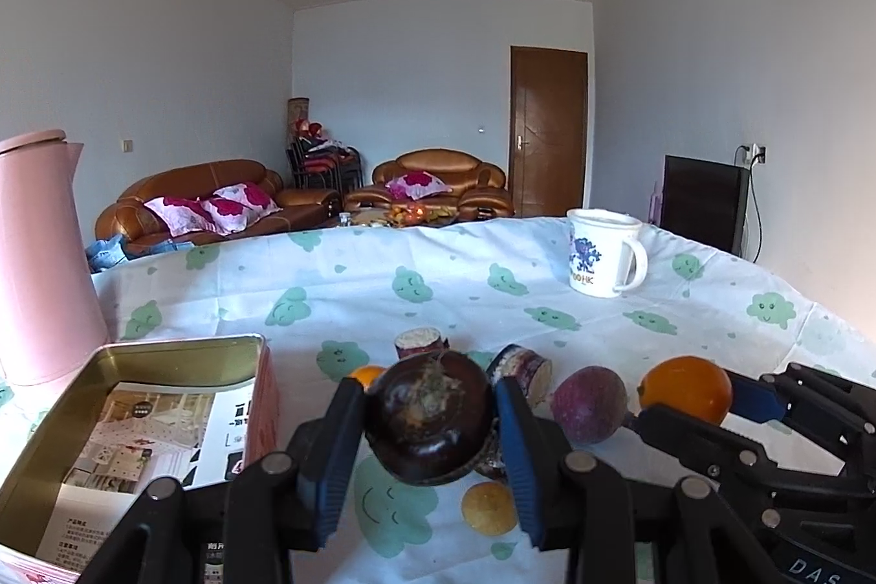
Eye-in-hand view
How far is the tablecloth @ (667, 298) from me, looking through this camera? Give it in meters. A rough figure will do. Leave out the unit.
0.44
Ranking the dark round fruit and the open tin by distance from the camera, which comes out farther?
open tin
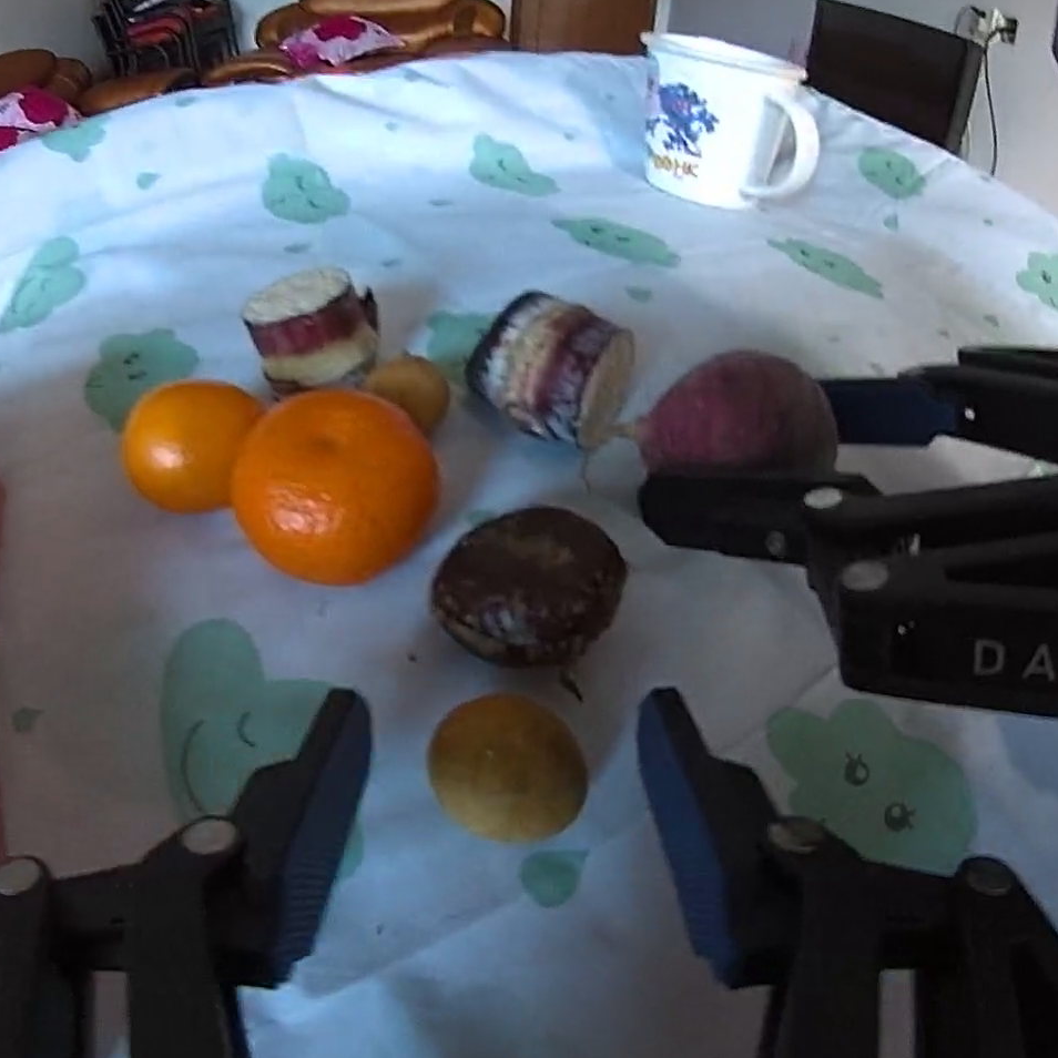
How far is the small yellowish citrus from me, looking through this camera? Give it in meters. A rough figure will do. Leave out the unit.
0.11
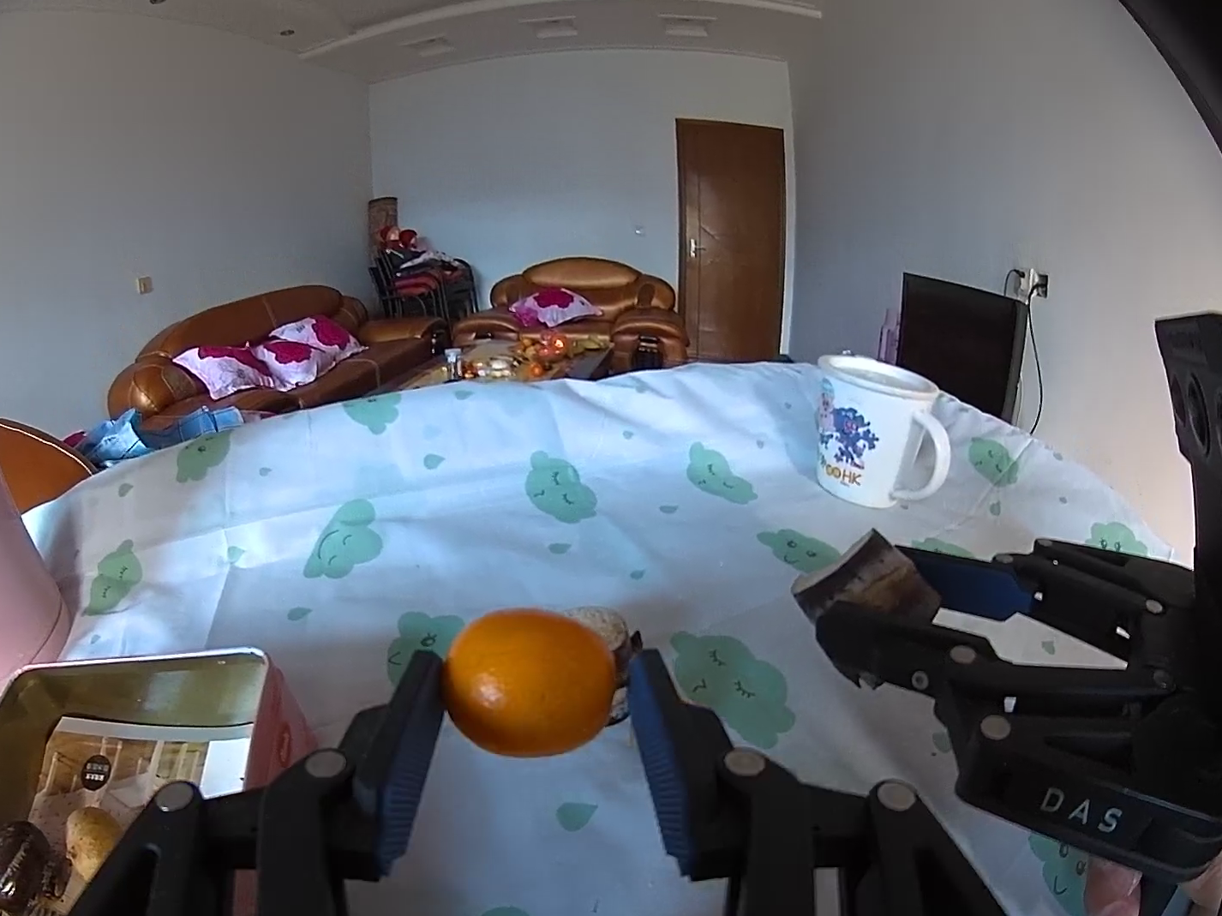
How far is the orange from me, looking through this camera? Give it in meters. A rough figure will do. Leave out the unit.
0.10
